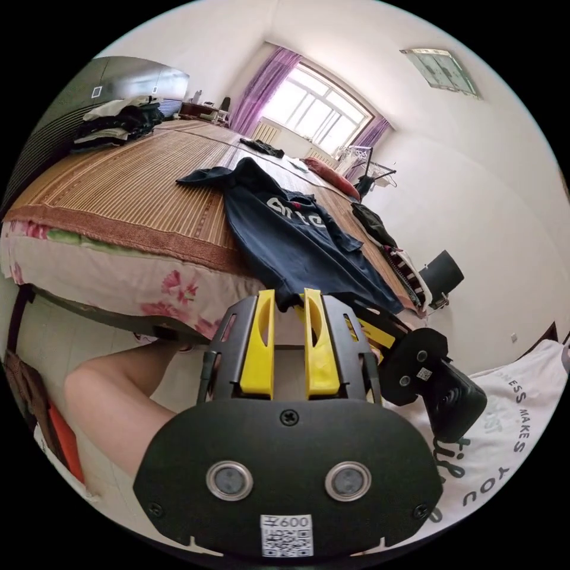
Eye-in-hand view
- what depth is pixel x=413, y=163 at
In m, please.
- ~2.788 m
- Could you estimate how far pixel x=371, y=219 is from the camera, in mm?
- ~1104 mm
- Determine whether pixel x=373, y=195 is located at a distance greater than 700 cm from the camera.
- no
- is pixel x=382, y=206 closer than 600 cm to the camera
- yes
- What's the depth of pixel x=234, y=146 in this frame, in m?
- ~0.956 m
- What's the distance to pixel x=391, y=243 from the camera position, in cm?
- ~118.4 cm
